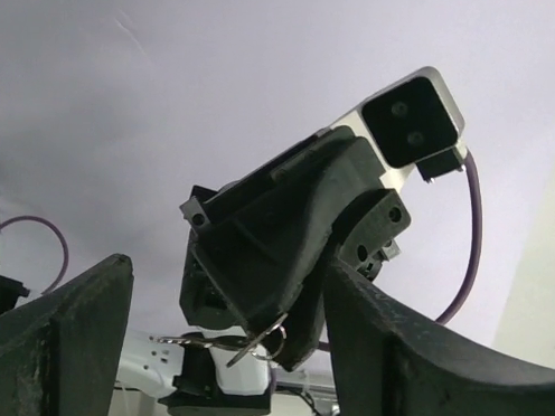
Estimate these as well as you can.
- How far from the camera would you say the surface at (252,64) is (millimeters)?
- 693 millimetres
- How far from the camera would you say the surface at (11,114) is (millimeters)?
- 687 millimetres
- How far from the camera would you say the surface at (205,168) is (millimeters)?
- 741 millimetres
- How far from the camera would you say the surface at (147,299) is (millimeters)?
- 813 millimetres
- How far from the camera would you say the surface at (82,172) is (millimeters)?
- 727 millimetres
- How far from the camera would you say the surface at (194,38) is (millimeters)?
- 674 millimetres
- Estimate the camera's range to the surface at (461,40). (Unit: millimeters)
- 709 millimetres
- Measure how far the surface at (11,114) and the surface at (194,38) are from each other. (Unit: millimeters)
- 293 millimetres
